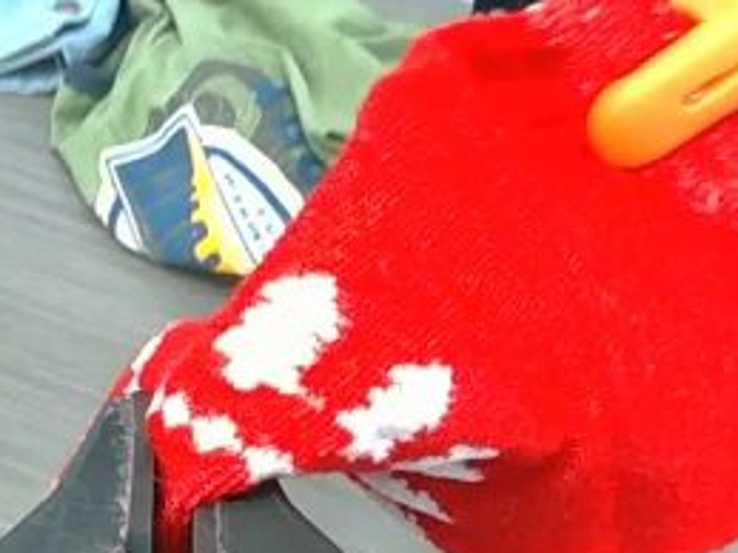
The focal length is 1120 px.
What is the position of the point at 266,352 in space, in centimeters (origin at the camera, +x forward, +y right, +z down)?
(11.4, -1.1, 0.8)

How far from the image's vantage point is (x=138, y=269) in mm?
596

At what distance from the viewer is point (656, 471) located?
14.4 centimetres

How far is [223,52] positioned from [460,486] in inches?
20.24

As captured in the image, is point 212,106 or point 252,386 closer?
point 252,386

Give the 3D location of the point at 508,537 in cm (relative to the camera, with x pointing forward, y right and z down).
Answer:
(14.4, 1.7, 3.3)

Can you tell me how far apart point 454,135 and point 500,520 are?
0.156 ft

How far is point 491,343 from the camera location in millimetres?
127

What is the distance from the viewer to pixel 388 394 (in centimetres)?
11.6

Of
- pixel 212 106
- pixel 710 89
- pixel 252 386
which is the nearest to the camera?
pixel 252 386

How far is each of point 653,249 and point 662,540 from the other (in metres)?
0.04

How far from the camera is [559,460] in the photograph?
0.13 m

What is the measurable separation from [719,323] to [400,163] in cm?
5.0

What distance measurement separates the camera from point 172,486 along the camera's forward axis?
0.348 feet

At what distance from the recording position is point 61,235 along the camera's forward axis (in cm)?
60.7

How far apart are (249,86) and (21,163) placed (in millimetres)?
149

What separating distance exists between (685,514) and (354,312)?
5.8cm

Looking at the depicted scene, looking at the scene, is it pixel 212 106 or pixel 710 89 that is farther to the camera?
pixel 212 106

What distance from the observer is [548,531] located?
0.466 ft

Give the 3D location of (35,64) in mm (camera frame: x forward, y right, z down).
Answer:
(690, -212, -135)

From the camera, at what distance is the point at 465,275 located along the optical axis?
0.13m

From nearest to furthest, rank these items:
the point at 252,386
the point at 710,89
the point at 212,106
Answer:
1. the point at 252,386
2. the point at 710,89
3. the point at 212,106
